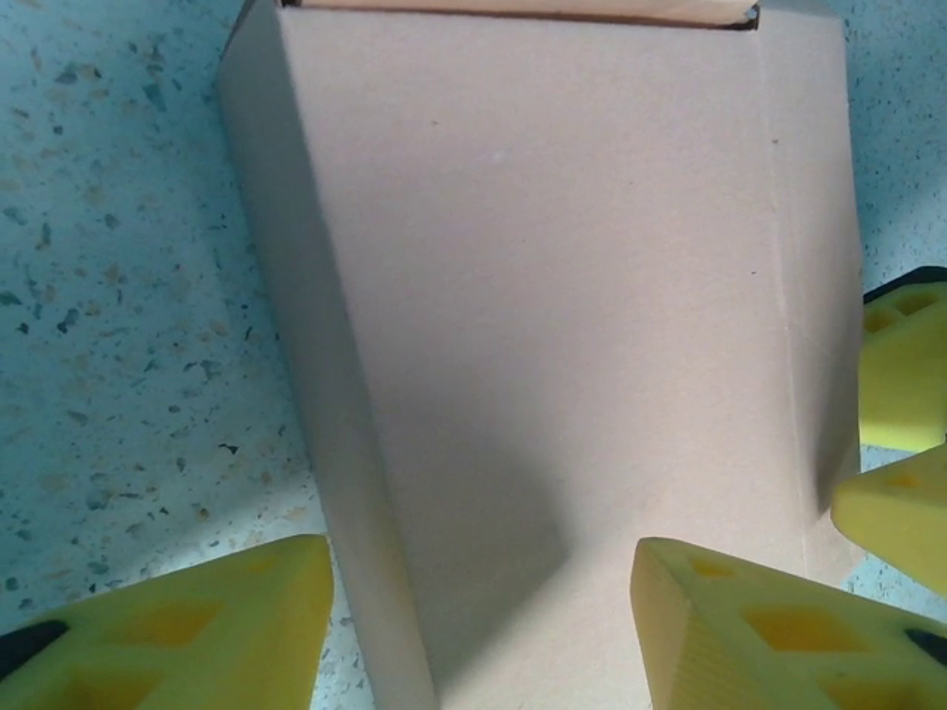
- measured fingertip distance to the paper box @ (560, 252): 5 centimetres
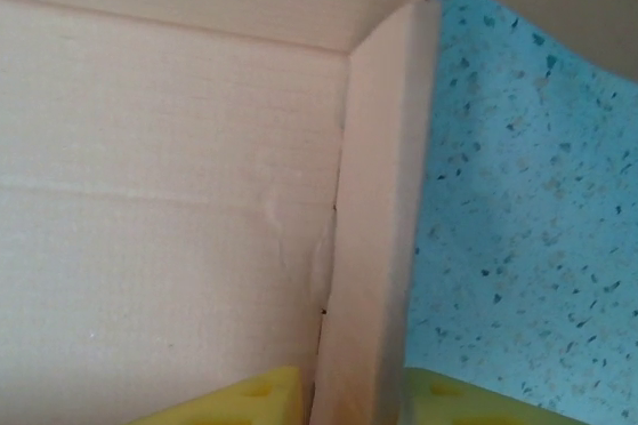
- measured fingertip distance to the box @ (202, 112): 7 centimetres
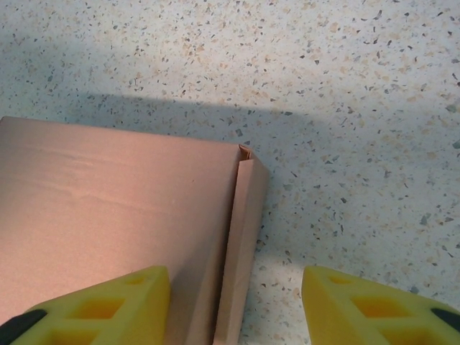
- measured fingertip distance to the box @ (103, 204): 6 centimetres
